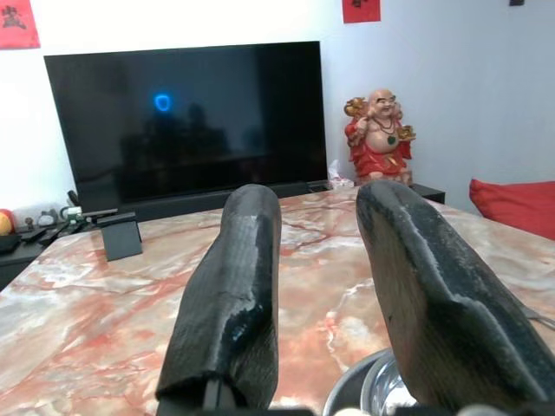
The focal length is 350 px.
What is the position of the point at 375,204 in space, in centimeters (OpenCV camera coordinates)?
(2.4, 0.1, 8.4)

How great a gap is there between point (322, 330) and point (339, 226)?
340mm

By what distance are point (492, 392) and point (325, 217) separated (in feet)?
2.36

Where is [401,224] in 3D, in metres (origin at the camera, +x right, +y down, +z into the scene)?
(0.026, 0.005, 0.072)

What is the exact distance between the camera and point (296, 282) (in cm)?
50.5

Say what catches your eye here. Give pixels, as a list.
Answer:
- TV (181, 120)

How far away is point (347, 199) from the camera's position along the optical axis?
0.90 metres

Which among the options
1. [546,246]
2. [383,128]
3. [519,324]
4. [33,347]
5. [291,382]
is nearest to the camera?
[519,324]

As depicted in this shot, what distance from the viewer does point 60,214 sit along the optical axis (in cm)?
152.1

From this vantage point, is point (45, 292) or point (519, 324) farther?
point (45, 292)

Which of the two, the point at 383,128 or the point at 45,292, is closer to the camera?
the point at 45,292

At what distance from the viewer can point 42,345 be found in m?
0.42

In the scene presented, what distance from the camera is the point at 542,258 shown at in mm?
497

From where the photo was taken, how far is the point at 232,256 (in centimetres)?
6.3

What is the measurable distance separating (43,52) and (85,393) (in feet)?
4.97

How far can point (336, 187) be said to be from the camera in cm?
159.3

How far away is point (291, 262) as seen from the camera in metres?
0.57

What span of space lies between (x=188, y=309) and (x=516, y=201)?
1.15 metres
